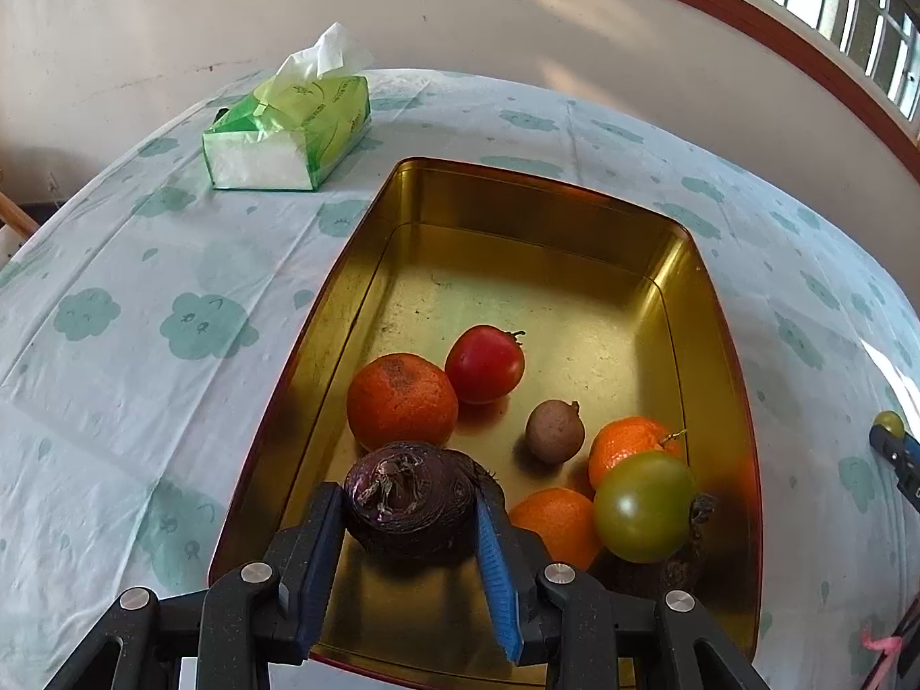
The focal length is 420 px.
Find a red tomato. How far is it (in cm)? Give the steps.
Position in the image: (484, 365)
Endpoints: (445, 364), (524, 364)
Size in the image = 524 - 445 = 79 px
Actual size ≈ 3.3 cm
Depth = focal length * actual size / size in the image = 420 * 3.3 / 79 = 17.5 cm
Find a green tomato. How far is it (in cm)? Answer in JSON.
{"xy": [645, 496], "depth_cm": 10.4}
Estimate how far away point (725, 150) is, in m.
0.506
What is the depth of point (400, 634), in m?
0.131
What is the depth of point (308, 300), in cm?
21.5
